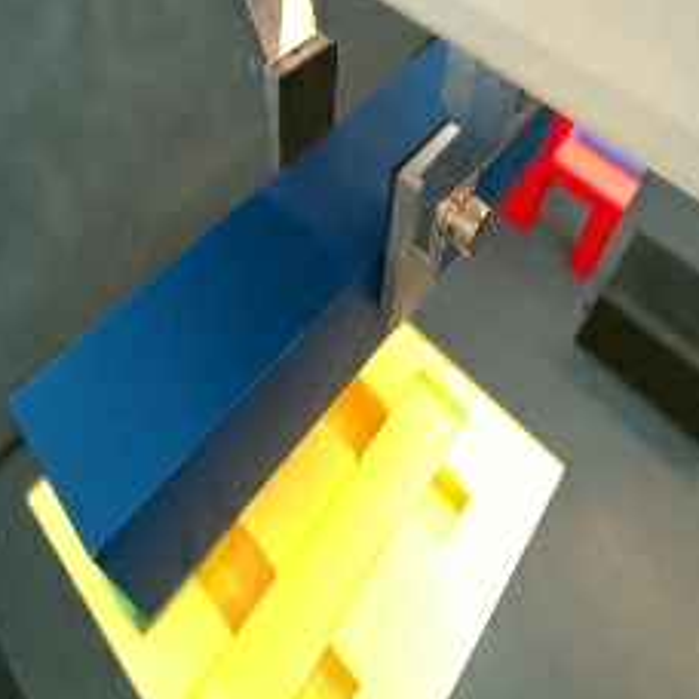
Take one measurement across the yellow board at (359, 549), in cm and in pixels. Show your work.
Actual size ≈ 26.4 cm
Edges: (118, 653), (560, 464)
Size in the image = sqrt((560 - 118)^2 + (653 - 464)^2) = 481 px
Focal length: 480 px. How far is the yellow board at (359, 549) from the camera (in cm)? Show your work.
Depth = focal length * actual size / size in the image = 480 * 26.4 / 481 = 26.3 cm
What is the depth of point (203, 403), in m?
0.114
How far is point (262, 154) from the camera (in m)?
0.445
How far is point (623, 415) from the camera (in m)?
0.363
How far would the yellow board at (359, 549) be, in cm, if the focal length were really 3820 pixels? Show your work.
Depth = focal length * actual size / size in the image = 3820 * 26.4 / 481 = 209.7 cm
